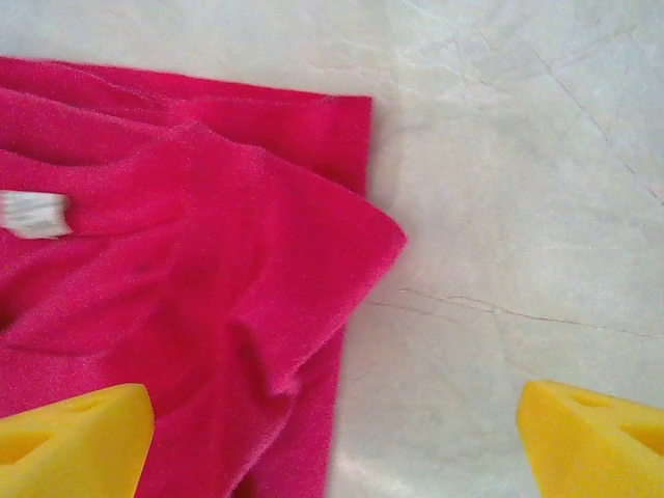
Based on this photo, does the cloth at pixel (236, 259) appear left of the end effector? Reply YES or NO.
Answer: YES.
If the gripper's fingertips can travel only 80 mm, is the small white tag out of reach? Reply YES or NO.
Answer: YES.
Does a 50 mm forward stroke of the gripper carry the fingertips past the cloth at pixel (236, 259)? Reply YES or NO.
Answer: NO.
